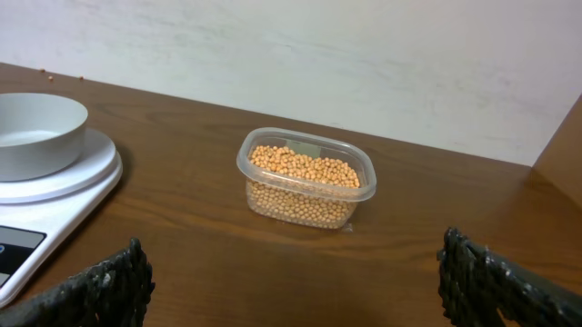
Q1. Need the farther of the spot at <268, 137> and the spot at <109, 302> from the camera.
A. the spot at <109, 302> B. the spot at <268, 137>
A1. B

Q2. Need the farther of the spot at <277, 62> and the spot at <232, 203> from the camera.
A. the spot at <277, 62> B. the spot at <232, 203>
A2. A

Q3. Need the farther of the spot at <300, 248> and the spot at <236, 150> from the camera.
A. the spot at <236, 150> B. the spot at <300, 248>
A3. A

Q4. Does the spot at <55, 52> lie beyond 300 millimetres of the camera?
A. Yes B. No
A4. A

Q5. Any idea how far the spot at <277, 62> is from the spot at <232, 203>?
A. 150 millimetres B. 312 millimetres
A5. B

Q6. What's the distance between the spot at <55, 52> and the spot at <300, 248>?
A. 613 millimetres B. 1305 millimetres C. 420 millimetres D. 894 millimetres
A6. A

